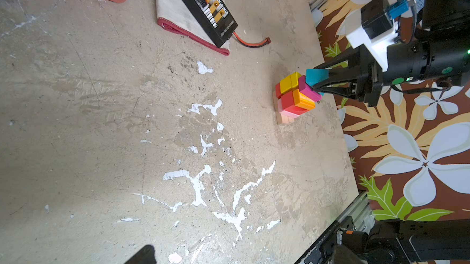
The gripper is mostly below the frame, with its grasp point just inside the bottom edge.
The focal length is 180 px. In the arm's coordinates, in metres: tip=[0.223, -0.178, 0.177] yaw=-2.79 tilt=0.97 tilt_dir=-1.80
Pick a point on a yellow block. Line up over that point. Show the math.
Yellow block: pixel (304, 101)
Spot straight below the gripper: (155, 233)
Gap right in the image ≈ 0.229 m
Gap up in the image ≈ 0.222 m
Image right, in the arm's axes = (cos(yaw), sin(yaw)) = (cos(-2.79), sin(-2.79)) = (-0.939, -0.344)
Image up, in the arm's axes = (-sin(yaw), cos(yaw)) = (0.344, -0.939)
Move = gap right * image right + gap up * image up = 0.229 * (-0.939, -0.344) + 0.222 * (0.344, -0.939) = (-0.139, -0.287) m
Goal = tip + move = (0.223, -0.178) + (-0.139, -0.287) = (0.084, -0.465) m
Length of the move = sqrt((-0.139)^2 + (-0.287)^2) = 0.319 m
Lined up to begin with (within 0.02 m)? 0.319 >= 0.02, so no
